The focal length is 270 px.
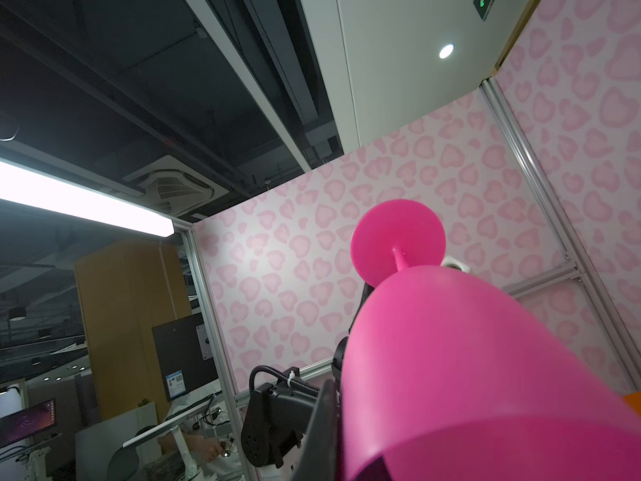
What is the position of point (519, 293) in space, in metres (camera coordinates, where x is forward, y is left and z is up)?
(0.681, -0.531, -0.132)

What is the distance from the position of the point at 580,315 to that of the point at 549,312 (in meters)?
0.072

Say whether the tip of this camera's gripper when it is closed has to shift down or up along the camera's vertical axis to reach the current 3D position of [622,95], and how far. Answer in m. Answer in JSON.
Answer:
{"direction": "up", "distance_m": 0.303}

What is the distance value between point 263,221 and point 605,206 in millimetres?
888

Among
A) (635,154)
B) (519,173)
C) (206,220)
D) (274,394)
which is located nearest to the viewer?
(274,394)

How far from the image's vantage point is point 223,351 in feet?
2.786

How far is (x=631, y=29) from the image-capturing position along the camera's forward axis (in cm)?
41.8

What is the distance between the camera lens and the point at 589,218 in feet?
1.993

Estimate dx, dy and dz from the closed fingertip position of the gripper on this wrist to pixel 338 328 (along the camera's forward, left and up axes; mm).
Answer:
(706, -52, -196)

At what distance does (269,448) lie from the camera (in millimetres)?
433

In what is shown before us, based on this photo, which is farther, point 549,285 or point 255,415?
point 549,285

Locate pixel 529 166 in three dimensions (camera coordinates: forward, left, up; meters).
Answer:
(0.709, -0.584, 0.194)

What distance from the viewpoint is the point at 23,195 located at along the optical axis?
49.4 centimetres

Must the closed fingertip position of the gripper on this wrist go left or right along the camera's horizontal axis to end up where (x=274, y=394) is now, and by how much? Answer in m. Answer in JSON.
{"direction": "left", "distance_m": 0.077}

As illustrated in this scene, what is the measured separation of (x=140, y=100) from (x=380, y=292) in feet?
8.264

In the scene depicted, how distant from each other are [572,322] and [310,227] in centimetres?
76.1

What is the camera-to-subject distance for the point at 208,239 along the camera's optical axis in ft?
3.030

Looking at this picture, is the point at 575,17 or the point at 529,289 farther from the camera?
the point at 529,289

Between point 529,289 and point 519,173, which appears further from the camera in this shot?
point 519,173

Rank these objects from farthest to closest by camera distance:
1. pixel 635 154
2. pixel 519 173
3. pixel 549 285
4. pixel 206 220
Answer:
pixel 206 220 → pixel 519 173 → pixel 549 285 → pixel 635 154

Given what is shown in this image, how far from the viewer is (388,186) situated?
32.45 inches

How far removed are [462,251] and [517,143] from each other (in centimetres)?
32.5

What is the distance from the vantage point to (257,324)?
33.60 inches

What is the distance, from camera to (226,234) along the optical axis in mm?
914

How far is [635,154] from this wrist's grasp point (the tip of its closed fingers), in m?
0.732

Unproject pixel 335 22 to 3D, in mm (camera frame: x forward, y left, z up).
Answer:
(1687, -98, 1277)

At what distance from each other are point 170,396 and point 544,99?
1325 mm
